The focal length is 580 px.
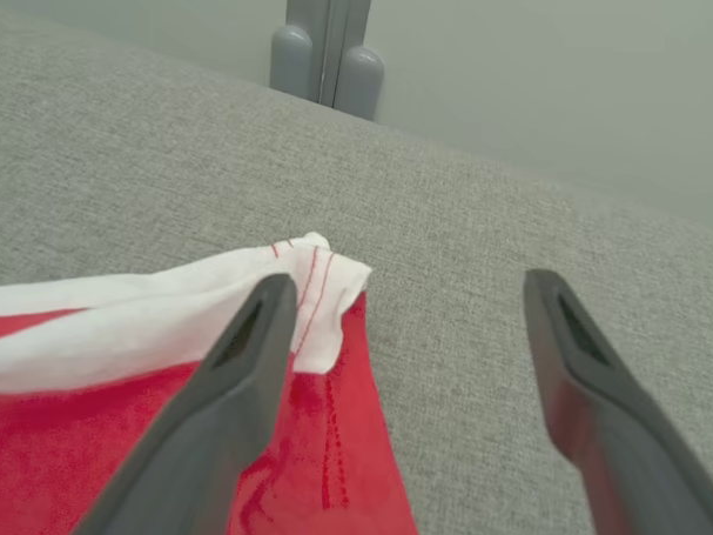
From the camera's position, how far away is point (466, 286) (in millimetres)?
201

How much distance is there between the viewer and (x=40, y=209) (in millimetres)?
186

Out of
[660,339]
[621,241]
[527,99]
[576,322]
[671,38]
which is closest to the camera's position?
[576,322]

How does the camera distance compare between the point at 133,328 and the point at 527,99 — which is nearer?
the point at 133,328

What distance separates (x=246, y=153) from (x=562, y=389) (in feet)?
0.569

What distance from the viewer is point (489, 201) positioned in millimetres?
239

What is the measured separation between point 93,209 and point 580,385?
0.540 ft

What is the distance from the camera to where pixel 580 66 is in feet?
1.569

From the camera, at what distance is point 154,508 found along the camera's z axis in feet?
0.211

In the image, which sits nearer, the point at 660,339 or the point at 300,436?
the point at 300,436

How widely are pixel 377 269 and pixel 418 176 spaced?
6.1 cm

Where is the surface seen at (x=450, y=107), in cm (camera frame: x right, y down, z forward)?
(9.1, -15.3, 54.4)

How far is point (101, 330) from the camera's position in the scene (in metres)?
0.131

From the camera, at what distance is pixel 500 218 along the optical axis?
0.764ft

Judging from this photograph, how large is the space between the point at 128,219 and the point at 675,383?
0.189 m

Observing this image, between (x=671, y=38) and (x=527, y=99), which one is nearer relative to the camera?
(x=671, y=38)

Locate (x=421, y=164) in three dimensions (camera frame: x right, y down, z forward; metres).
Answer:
(0.029, -0.045, 0.250)

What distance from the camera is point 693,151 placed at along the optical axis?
19.88 inches

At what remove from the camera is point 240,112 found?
9.74 inches

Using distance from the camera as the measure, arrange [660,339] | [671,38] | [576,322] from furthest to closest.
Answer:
[671,38] > [660,339] > [576,322]

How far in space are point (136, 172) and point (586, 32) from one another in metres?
0.398

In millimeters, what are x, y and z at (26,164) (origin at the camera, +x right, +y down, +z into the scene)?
(-111, -35, 199)

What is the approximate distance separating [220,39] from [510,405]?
19.57 inches
